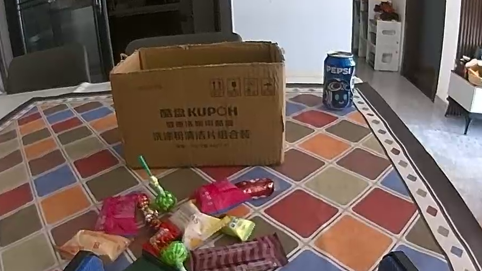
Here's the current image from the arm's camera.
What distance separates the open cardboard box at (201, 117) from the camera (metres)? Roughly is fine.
Around 0.43 m.
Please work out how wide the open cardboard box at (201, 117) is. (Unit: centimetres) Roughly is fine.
Around 23 cm.
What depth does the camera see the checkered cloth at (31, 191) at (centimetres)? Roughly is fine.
Around 44 cm.
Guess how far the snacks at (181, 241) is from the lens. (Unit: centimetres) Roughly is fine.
Around 33 cm.
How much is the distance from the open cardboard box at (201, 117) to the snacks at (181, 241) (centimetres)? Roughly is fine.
Around 17 cm.
